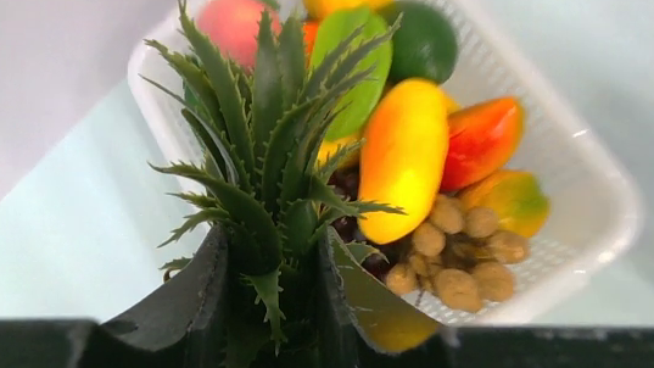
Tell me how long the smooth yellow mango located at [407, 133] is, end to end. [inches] 4.6 in
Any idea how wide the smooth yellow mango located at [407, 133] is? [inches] 2.2 in
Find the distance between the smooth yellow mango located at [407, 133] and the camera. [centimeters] 32.2 cm
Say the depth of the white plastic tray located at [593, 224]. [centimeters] 32.3 cm
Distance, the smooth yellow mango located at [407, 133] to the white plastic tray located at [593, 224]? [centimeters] 14.3 cm
